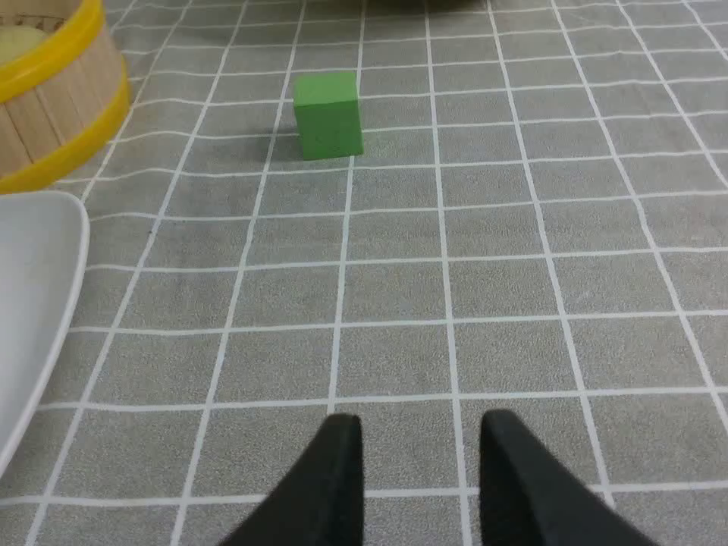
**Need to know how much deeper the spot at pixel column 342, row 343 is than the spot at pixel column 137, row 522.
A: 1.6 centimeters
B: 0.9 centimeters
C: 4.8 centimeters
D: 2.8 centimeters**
C

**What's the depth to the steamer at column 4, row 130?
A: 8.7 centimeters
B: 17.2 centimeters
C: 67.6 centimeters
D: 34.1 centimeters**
D

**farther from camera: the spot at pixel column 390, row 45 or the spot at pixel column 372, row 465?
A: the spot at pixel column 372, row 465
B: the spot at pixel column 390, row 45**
B

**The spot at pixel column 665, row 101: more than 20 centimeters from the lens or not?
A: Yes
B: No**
A

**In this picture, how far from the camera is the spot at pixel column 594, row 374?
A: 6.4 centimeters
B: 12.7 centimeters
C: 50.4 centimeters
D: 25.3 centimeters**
D

